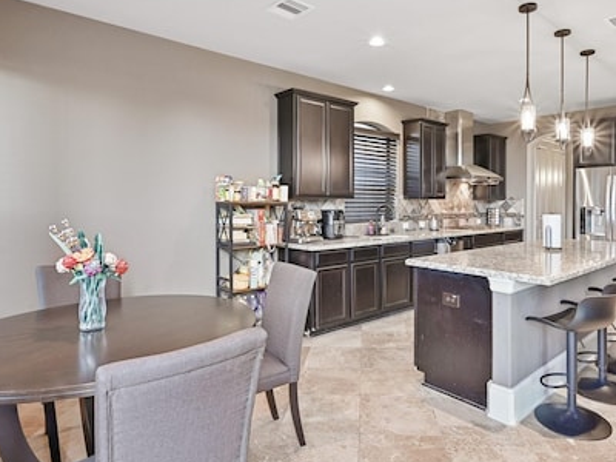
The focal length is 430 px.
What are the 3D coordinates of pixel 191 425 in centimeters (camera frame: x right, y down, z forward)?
(-31, 52, 122)

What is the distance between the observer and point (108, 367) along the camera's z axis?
1061 millimetres

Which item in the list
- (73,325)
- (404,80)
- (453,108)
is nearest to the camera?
(73,325)

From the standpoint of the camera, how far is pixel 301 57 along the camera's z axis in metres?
4.03

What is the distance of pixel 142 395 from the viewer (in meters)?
1.11

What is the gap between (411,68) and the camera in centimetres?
424

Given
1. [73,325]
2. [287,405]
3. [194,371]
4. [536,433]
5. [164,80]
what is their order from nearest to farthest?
[194,371] < [73,325] < [536,433] < [287,405] < [164,80]

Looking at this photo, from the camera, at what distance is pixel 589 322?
2.31m

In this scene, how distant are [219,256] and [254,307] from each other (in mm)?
591

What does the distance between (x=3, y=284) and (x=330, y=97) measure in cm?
320

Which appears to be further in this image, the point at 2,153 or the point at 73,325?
the point at 2,153

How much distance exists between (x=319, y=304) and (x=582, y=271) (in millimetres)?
2384

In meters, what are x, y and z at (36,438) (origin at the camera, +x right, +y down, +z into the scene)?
(-1.50, 1.14, 2.60)

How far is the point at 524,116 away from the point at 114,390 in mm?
2819

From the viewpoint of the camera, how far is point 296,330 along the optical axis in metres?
2.35

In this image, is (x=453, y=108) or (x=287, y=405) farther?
(x=453, y=108)

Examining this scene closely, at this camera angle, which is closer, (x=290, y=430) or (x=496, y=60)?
(x=290, y=430)

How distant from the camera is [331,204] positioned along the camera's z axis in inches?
198

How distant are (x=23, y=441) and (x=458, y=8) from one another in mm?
3380

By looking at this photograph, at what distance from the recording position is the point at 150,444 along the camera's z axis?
3.85 ft

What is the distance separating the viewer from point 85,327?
1929mm

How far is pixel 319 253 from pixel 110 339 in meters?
2.51

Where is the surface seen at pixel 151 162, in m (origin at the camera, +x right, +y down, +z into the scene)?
(-1.29, -0.59, 3.68)
